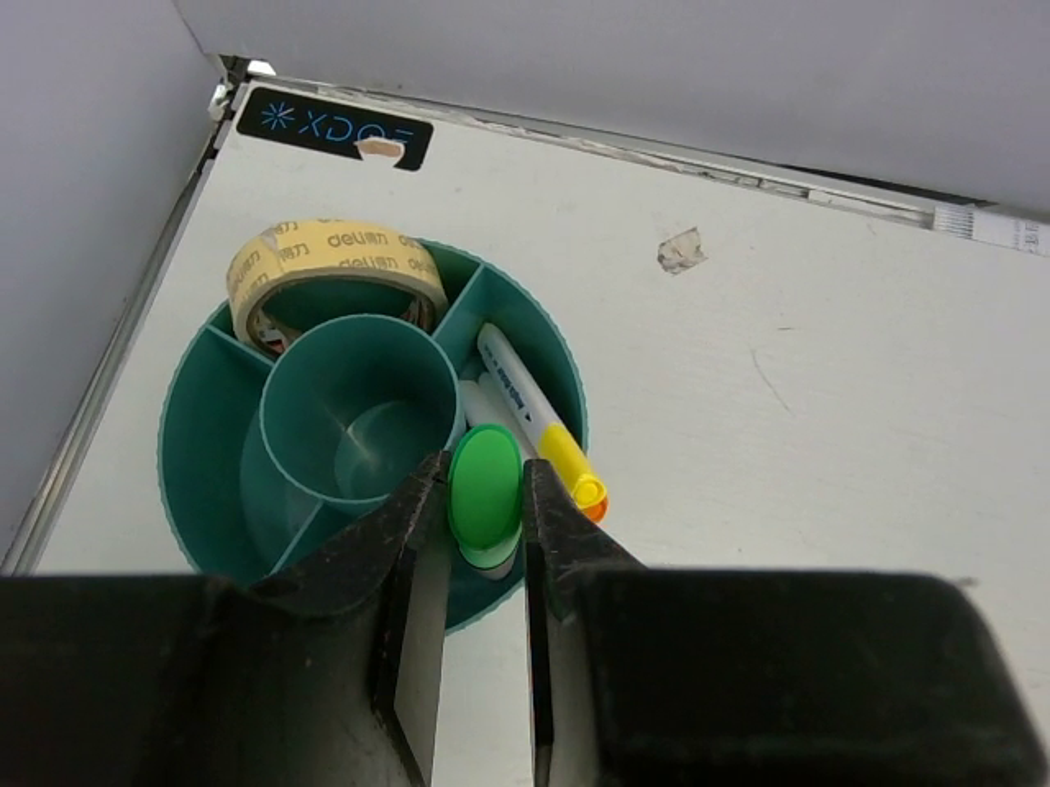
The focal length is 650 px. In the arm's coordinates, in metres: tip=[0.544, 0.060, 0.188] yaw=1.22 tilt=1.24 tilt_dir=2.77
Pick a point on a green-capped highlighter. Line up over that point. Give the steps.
Green-capped highlighter: pixel (486, 463)
Where the gripper would land: (489, 471)
Error right in the picture ~ -0.001 m
Error up in the picture ~ -0.004 m
Picture right, in the arm's axes = (cos(yaw), sin(yaw)) = (cos(1.22), sin(1.22)) = (0.344, 0.939)
Picture up, in the arm's axes = (-sin(yaw), cos(yaw)) = (-0.939, 0.344)
Move = error right * picture right + error up * picture up = -0.001 * (0.344, 0.939) + (-0.004) * (-0.939, 0.344) = (0.003, -0.002) m
New position = tip + move = (0.544, 0.060) + (0.003, -0.002) = (0.547, 0.058) m
Length of the move = sqrt(0.003**2 + (-0.002)**2) = 0.004 m
Already lined up (within 0.02 m)? 0.004 < 0.02, so yes
